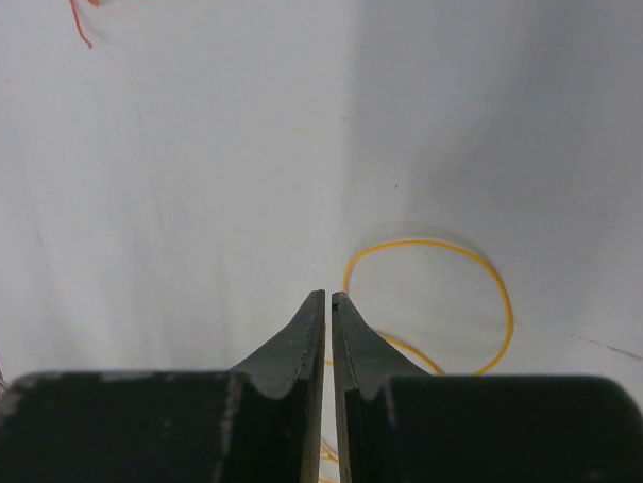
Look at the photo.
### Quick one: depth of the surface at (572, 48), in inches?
The camera is 5.5 inches from the surface at (572, 48).

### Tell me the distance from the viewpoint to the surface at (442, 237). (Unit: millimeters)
Somewhere near 187 millimeters.

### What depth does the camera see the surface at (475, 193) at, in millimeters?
About 173 millimeters from the camera.

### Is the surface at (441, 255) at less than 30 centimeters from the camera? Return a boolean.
true

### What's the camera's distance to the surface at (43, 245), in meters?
0.416 meters from the camera.

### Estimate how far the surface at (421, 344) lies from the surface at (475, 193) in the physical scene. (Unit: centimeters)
Close to 8.3 centimeters.

